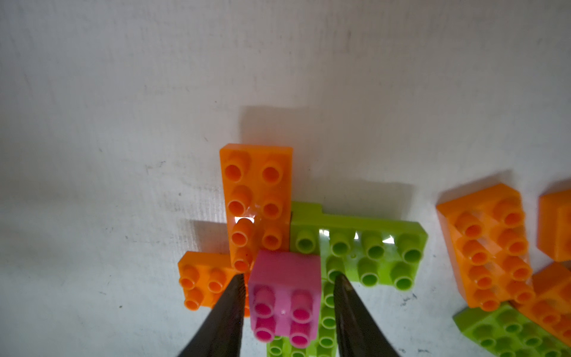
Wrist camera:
(1) If the orange block at pixel (480, 218) were slid sideways to the farther side edge of the photo, which edge would it reach, left or right?
Solution: left
(2) If the arm adds an item to the left end of the row formed by the small green square brick at pixel (373, 249) and the orange block at pixel (480, 218), which one does it go next to, the orange block at pixel (480, 218) or the small green square brick at pixel (373, 249)?
Solution: the small green square brick
